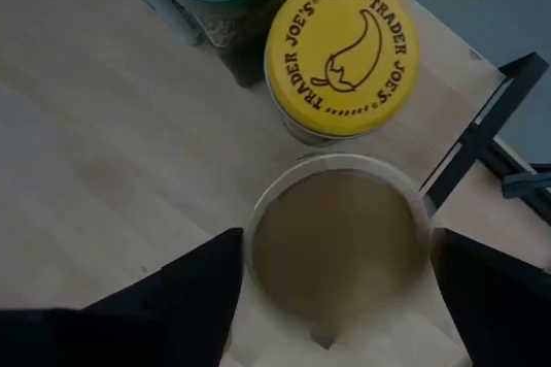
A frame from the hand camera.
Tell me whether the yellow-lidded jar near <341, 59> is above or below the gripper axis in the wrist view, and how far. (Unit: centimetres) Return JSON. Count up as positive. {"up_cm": 5.5}
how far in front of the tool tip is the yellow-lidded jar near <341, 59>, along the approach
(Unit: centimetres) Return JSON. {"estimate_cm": 1.4}
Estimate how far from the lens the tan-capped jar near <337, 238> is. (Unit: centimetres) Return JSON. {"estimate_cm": 10.9}
